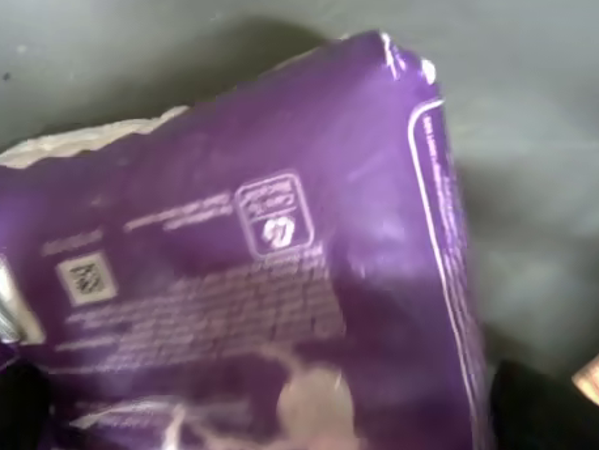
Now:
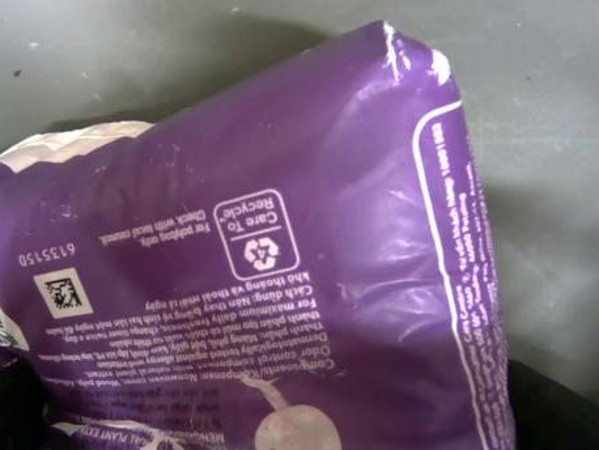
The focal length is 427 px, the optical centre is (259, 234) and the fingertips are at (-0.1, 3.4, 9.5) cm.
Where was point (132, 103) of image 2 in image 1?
[120, 106]
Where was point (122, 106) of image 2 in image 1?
[110, 109]
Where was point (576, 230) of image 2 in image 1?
[540, 226]
